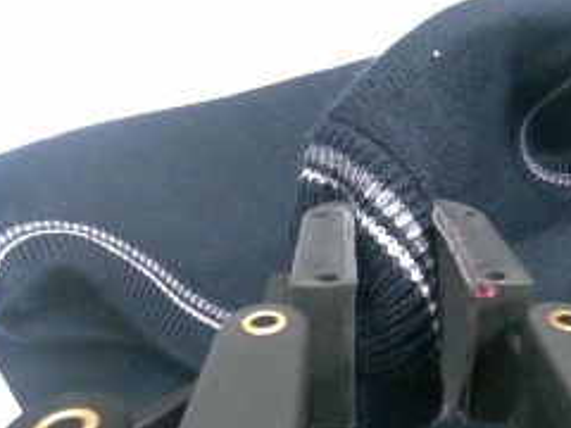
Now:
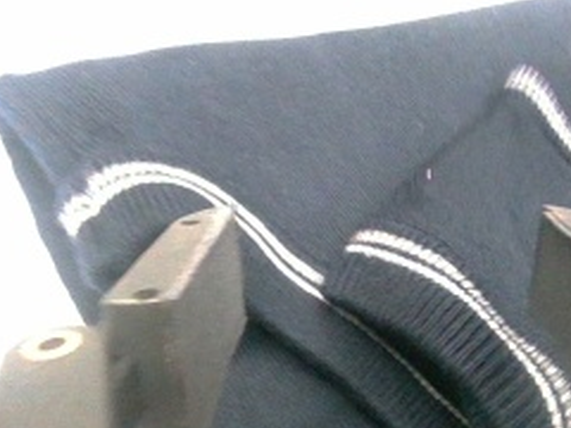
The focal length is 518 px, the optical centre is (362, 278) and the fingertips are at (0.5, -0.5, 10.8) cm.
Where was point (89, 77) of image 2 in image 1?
[1, 163]
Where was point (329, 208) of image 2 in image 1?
[231, 248]
